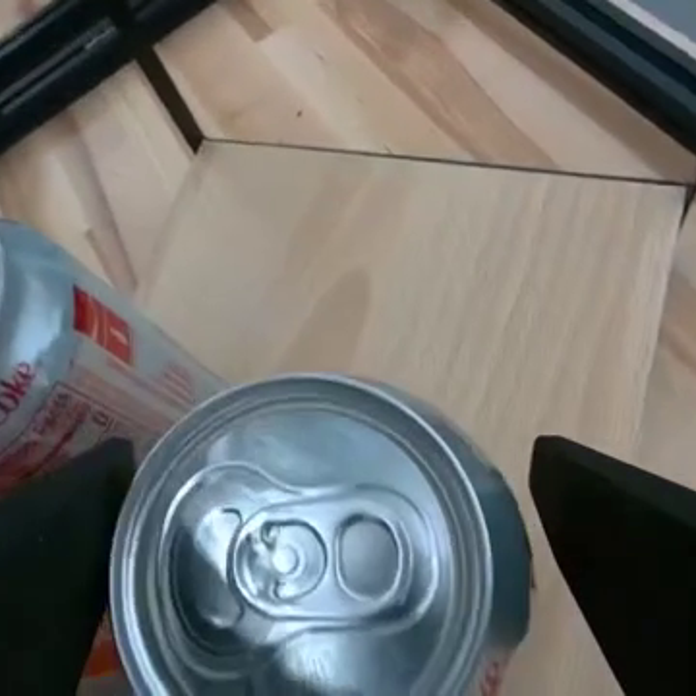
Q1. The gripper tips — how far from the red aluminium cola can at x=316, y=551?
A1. Roughly 2.8 centimeters

